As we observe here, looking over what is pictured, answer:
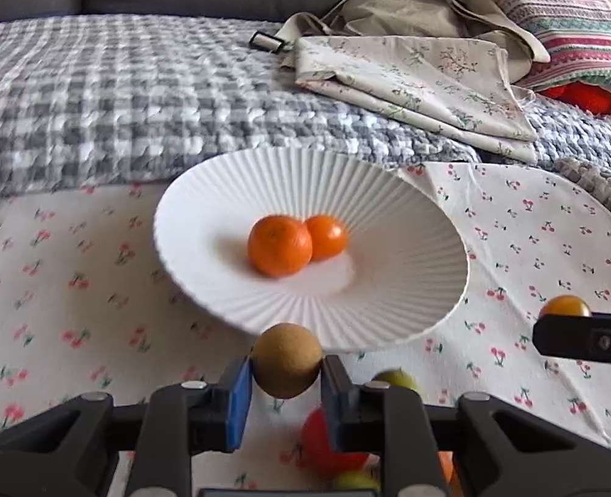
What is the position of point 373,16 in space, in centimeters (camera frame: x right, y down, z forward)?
(11.1, -37.0, 65.9)

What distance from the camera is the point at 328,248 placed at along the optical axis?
1.071 feet

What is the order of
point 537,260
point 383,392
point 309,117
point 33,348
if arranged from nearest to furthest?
point 383,392, point 33,348, point 537,260, point 309,117

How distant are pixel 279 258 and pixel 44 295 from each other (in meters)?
0.161

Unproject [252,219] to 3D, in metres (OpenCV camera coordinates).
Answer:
(-0.040, -0.022, 0.344)

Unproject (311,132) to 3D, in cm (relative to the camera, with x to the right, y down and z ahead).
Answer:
(0.6, -11.1, 42.7)

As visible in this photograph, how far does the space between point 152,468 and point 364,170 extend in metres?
0.340

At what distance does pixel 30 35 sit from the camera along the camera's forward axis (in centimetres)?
56.8

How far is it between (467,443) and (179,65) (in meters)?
0.482

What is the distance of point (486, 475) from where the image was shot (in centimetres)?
7.0

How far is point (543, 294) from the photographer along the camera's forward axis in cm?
34.8

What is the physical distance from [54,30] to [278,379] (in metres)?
0.717

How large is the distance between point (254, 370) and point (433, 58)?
57.3cm

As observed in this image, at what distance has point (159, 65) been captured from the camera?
45.5 cm

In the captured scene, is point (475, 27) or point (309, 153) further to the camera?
point (475, 27)

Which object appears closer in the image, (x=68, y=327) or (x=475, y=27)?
(x=68, y=327)

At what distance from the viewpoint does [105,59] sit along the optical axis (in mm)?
460

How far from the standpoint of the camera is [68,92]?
1.229 ft

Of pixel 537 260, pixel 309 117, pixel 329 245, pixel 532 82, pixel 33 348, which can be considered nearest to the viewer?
pixel 33 348

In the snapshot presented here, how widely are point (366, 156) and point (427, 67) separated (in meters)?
0.245

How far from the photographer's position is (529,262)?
376 mm

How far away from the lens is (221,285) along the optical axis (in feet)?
0.891

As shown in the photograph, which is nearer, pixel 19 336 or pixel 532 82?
pixel 19 336
